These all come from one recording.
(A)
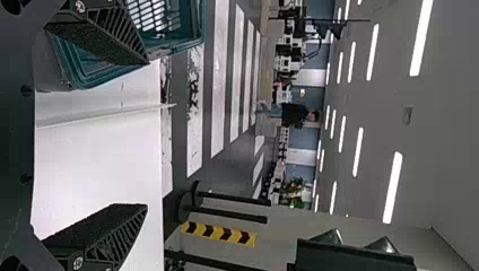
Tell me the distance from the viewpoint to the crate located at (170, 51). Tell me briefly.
The camera is 1.1 feet from the crate located at (170, 51).
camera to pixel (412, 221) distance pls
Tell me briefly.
Roughly 10.3 feet from the viewpoint.
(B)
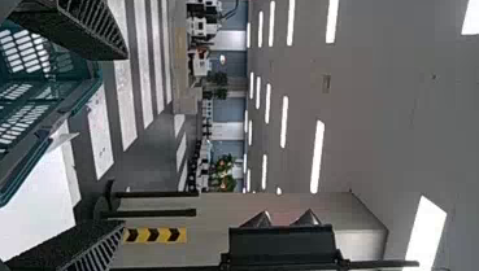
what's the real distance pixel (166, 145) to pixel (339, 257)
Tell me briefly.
Close to 14.9 feet.
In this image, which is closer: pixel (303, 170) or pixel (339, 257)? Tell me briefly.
That's pixel (339, 257).
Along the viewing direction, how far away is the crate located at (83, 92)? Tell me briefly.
1.4 feet from the camera.
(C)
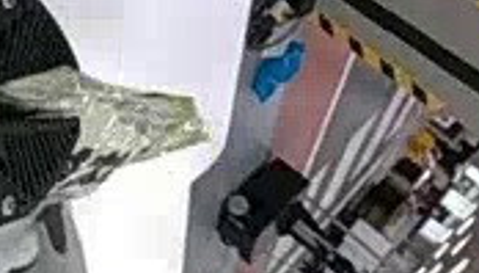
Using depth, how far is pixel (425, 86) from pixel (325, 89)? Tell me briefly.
~5.1 feet
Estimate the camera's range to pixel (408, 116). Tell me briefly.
It's about 29.2 feet away.
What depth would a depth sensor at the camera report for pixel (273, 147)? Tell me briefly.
Maybe 13.5 feet.
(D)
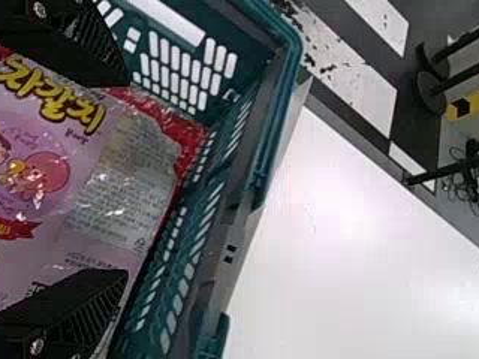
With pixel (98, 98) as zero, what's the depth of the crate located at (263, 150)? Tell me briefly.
Something like -0.2 feet.
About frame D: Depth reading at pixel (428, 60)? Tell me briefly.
I'd say 7.4 feet.
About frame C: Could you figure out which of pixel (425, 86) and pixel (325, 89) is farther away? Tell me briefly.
The farther one is pixel (325, 89).
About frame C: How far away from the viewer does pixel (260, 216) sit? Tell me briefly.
Maybe 12.8 feet.
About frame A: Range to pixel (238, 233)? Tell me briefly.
The depth is 8.1 feet.
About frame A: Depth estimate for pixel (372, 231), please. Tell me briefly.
Estimated at 8.7 feet.
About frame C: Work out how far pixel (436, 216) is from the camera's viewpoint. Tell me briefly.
Around 41.0 feet.
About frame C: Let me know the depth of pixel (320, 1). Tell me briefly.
It's 9.1 feet away.
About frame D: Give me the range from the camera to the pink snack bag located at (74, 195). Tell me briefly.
Somewhere near 0.7 feet.
